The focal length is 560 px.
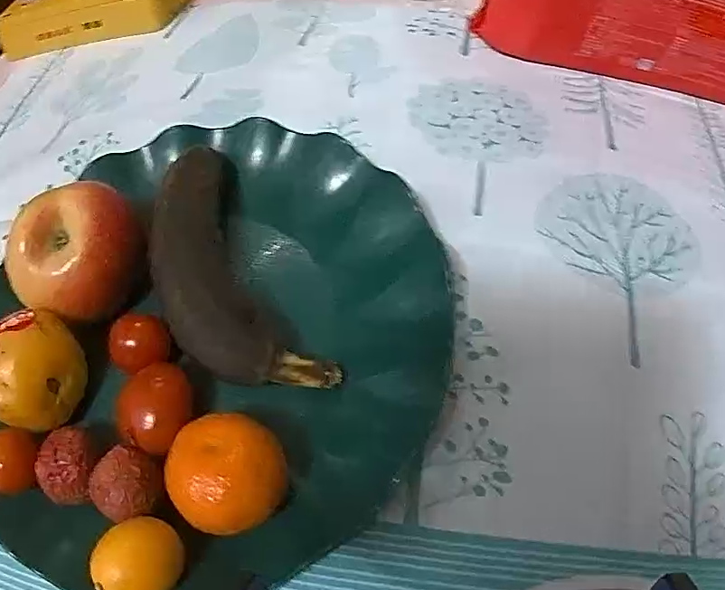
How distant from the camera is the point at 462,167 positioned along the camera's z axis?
30.8 cm

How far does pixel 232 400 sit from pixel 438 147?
0.604ft

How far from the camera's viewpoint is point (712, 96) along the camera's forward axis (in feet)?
1.175

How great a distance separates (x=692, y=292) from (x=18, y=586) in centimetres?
37.1

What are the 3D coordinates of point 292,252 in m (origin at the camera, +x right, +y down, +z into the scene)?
(-0.034, -0.021, 0.270)

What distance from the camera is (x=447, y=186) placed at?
0.985ft

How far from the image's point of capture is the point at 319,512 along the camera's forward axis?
0.192 meters

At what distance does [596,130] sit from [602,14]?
85mm

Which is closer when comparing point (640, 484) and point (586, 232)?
point (640, 484)

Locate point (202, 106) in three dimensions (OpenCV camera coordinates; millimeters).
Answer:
(-108, -129, 347)

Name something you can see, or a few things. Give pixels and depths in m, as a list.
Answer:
- fruit plate [366,255]: 0.259 m

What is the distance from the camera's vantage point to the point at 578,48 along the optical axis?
1.143ft

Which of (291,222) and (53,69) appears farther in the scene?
(53,69)

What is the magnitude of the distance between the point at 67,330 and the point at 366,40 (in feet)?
0.940

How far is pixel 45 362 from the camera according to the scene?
204mm

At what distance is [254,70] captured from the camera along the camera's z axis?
1.206ft

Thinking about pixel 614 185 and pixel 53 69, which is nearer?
pixel 614 185

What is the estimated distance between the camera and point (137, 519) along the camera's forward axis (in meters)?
0.175
